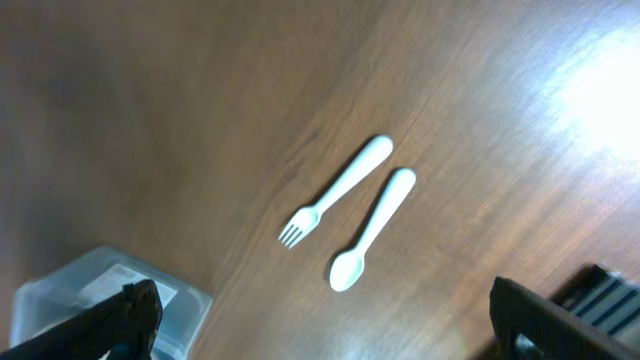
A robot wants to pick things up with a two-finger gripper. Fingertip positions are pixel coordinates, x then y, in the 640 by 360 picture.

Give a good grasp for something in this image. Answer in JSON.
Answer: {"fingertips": [[354, 223], [382, 239]]}

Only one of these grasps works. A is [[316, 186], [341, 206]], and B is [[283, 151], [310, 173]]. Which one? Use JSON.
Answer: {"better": "A", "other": "misses"}

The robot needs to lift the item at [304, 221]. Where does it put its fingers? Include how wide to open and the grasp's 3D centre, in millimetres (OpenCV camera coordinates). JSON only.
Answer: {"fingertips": [[319, 182], [344, 204]], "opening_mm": 35, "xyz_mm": [16, 16, 340]}

